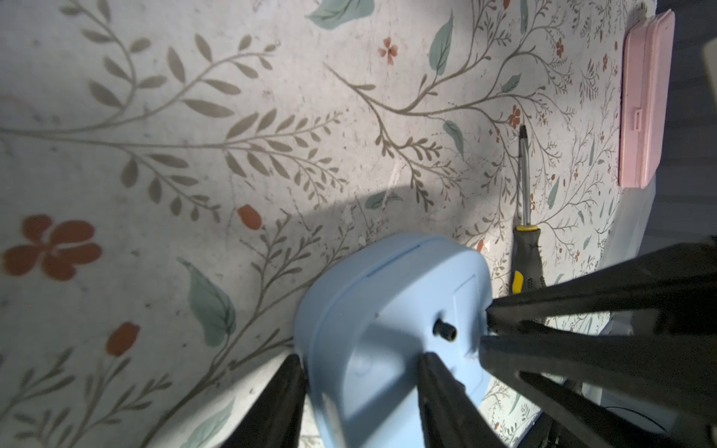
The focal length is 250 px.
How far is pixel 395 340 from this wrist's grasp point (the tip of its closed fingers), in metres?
0.02

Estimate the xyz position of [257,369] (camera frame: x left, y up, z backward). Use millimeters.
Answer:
(39, -53, -97)

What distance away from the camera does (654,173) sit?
0.36m

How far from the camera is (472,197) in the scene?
166 millimetres

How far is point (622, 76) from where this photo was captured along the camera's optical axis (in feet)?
1.04

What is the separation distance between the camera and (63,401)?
0.07 m

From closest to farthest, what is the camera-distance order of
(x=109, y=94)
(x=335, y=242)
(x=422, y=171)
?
1. (x=109, y=94)
2. (x=335, y=242)
3. (x=422, y=171)

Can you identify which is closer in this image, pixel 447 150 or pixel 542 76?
pixel 447 150

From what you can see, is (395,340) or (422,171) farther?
(422,171)

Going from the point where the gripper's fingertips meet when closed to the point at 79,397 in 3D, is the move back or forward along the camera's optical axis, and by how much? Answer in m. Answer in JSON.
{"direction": "back", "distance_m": 0.027}

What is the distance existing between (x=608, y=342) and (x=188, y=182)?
0.14 meters

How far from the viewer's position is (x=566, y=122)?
0.24 meters

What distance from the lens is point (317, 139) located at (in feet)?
0.33

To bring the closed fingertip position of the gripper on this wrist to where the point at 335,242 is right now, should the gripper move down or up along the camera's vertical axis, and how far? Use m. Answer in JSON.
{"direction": "up", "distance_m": 0.043}

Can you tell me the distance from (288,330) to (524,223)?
7.65 inches

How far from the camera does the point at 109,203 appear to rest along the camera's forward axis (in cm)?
6.7

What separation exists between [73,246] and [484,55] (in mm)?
203

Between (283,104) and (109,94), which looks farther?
(283,104)

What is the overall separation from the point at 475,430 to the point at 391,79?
12.4cm

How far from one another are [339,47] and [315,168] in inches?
1.81

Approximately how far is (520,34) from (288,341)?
23.1 centimetres

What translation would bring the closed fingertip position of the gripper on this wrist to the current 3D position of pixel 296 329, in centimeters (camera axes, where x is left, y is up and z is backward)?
(2.5, 1.1, -0.6)

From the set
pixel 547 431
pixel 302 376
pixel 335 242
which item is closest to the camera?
pixel 302 376

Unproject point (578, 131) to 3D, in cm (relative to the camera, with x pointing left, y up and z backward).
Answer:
(-22.8, 9.0, -25.9)

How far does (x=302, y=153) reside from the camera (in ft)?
0.32

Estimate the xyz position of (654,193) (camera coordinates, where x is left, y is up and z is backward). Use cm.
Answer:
(-49.4, 4.8, -41.5)

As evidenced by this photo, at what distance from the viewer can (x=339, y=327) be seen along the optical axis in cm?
8.5
